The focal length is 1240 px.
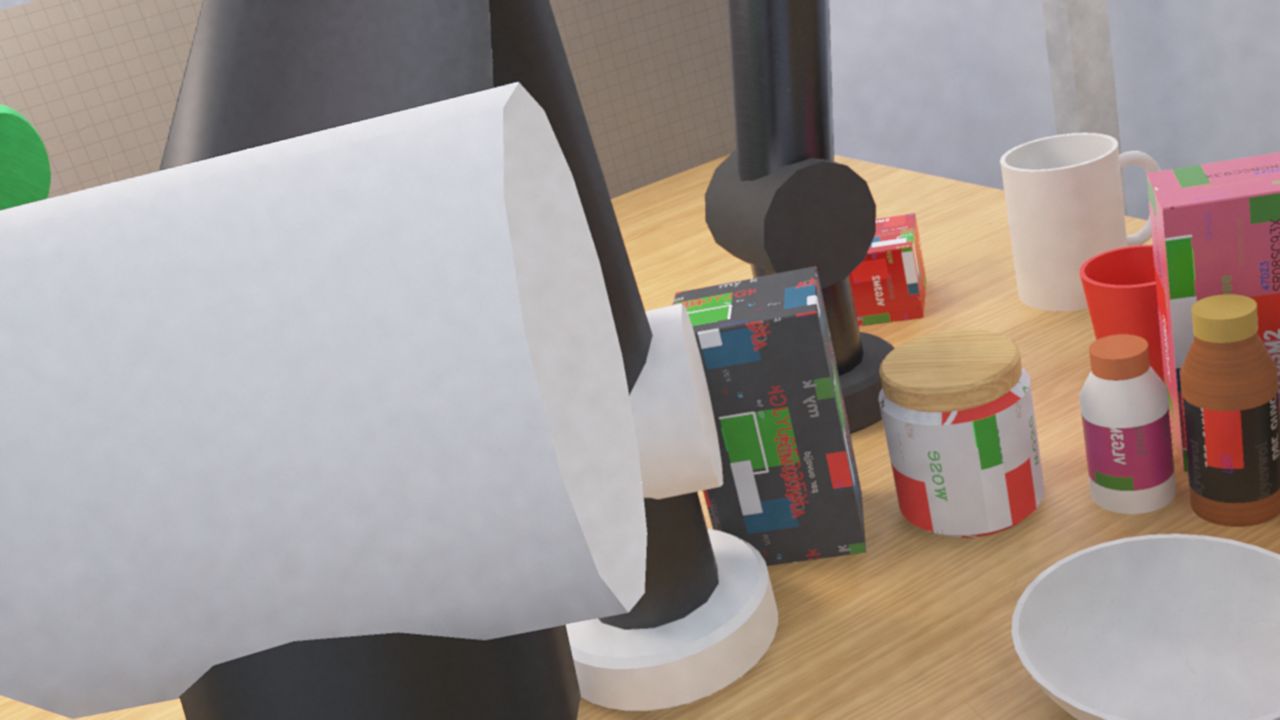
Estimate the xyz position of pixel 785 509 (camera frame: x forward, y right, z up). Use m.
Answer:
(0.711, 0.084, -0.086)

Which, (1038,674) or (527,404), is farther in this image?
(1038,674)

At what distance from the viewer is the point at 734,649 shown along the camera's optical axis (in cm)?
63.2

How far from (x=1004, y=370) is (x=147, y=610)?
55.2cm

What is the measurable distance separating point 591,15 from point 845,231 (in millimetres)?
756

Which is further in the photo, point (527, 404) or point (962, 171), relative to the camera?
point (962, 171)

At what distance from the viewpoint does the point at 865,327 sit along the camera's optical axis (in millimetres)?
1003

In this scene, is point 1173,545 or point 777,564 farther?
point 777,564

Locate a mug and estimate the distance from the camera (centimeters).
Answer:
[1066,212], 90.6 centimeters

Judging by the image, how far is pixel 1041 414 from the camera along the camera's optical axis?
811mm

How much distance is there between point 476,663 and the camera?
0.695 feet

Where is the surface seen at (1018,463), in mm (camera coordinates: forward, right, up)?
(687, 210, -57)

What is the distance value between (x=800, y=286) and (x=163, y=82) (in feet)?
2.836

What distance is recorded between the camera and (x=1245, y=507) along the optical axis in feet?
2.132

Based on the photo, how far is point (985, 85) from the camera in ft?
10.498

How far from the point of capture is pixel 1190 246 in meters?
0.655

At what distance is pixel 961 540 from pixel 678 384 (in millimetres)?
225

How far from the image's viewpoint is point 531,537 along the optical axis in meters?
0.186
